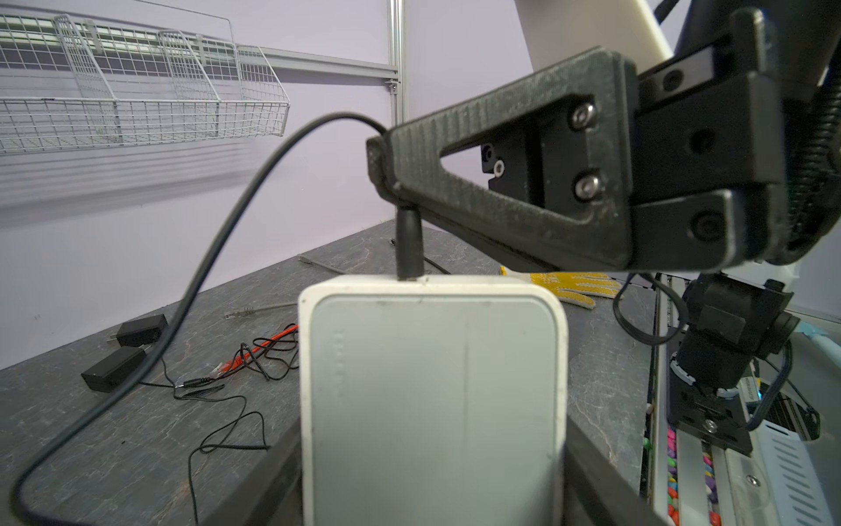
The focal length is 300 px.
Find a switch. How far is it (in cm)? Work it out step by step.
Position in the image: (432, 387)
Edge pixels: (300, 400), (567, 400)
Size in the image = 567 − 300 = 267 px
Real size ≈ 7.0 cm
Depth = focal length × real size ÷ size in the image = 300 × 7.0 ÷ 267 = 7.9 cm
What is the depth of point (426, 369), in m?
0.077
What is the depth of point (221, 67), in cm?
51.6
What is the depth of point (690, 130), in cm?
8.5
